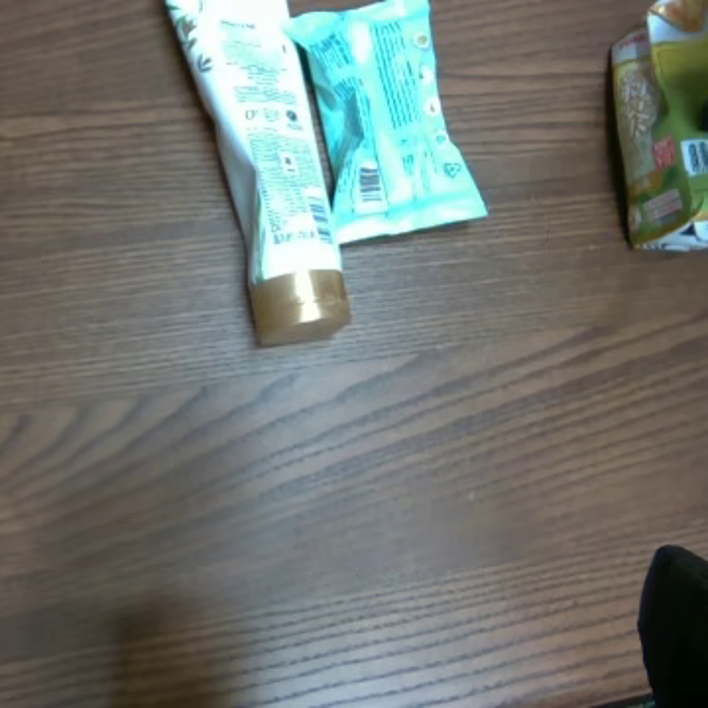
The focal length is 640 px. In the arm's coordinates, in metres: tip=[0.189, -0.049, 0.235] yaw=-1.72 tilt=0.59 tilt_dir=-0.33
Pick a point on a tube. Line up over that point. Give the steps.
Tube: at (286, 242)
Where the gripper would land: (237, 473)
Error right in the picture ≈ 0.019 m
Error up in the picture ≈ 0.112 m
Picture right, in the arm's axes = (cos(yaw), sin(yaw)) = (cos(-1.72), sin(-1.72)) = (-0.149, -0.989)
Picture up, in the arm's axes = (-sin(yaw), cos(yaw)) = (0.989, -0.149)
Move = error right × picture right + error up × picture up = 0.019 × (-0.149, -0.989) + 0.112 × (0.989, -0.149) = (0.108, -0.035) m
Target = tip + move = (0.189, -0.049) + (0.108, -0.035) = (0.297, -0.084) m
Length of the move = √(0.108² + (-0.035)²) = 0.114 m
Lined up before moving (within 0.02 m)? 0.114 ≥ 0.02, so no
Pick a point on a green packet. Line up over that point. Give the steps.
Green packet: at (408, 193)
Where the gripper would land: (237, 473)
Error right in the picture ≈ 0.086 m
Error up in the picture ≈ 0.149 m
Picture right, in the arm's axes = (cos(yaw), sin(yaw)) = (cos(-1.72), sin(-1.72)) = (-0.149, -0.989)
Picture up, in the arm's axes = (-sin(yaw), cos(yaw)) = (0.989, -0.149)
Move = error right × picture right + error up × picture up = 0.086 × (-0.149, -0.989) + 0.149 × (0.989, -0.149) = (0.135, -0.107) m
Target = tip + move = (0.189, -0.049) + (0.135, -0.107) = (0.324, -0.156) m
Length of the move = √(0.135² + (-0.107)²) = 0.172 m
Lined up before moving (within 0.02 m)? 0.172 ≥ 0.02, so no
